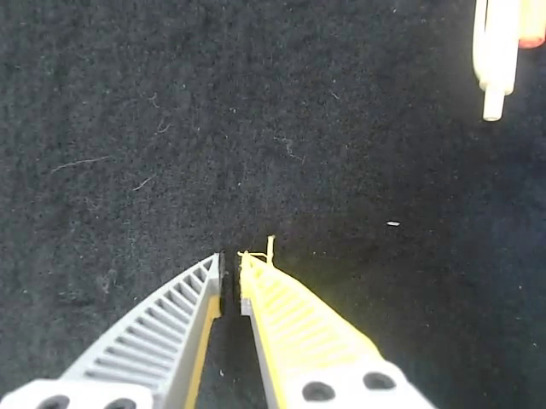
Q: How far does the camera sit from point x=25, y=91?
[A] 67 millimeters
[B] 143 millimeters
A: B
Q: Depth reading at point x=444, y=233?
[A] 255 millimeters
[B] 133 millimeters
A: B
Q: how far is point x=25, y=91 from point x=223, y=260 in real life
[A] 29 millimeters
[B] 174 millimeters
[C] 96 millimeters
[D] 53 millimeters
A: C
